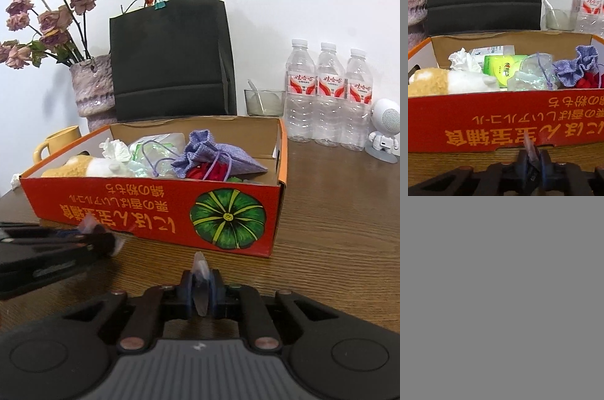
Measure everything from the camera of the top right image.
Give me the depth of the green packet at pixel (x=505, y=67). [centimeters] Number only. -> 27
Estimate the camera's range to the plush toy at pixel (x=442, y=82). [centimeters] Number only. -> 21
In the actual world, the purple knit pouch at pixel (x=575, y=68) is how far from the green packet at pixel (x=505, y=67) (centimeters)? Number only. -> 10
Which one's nearer, point (x=478, y=10) or the purple knit pouch at pixel (x=575, y=68)? -> purple knit pouch at pixel (x=575, y=68)
Camera distance of the orange cardboard box at pixel (x=439, y=124) (centimeters)? Number only. -> 16
From where this photo was taken, how far away is point (x=492, y=5) (centimeters)? Number only. -> 37
Which sits further from the lens, point (x=461, y=23) or point (x=470, y=68)? -> point (x=461, y=23)
Is point (x=411, y=3) more than 80 centimeters from where the picture was taken? -> no
